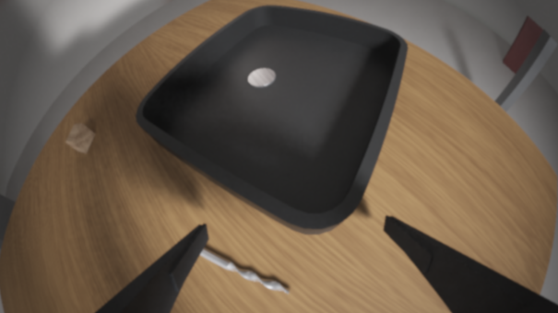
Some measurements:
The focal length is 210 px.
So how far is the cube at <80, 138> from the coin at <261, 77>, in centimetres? roughly 23 cm
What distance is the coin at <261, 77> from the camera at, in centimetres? Roughly 18 cm.
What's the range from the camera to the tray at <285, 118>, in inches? 6 in or so.
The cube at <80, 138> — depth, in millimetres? It's about 167 mm away.
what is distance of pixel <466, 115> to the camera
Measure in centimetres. Somewhere near 14 cm.
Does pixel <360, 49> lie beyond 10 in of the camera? no
